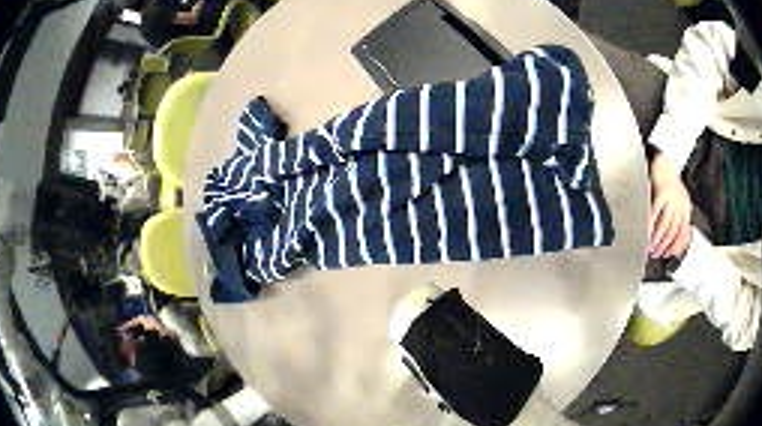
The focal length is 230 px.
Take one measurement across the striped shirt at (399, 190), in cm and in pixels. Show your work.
Real size ≈ 15.8 cm
Edges: (384, 97), (412, 263)
Size in the image = sqrt((412 - 384)^2 + (263 - 97)^2) = 168 px
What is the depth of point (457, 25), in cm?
20.2
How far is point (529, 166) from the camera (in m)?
0.168
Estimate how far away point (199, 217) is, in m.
0.301
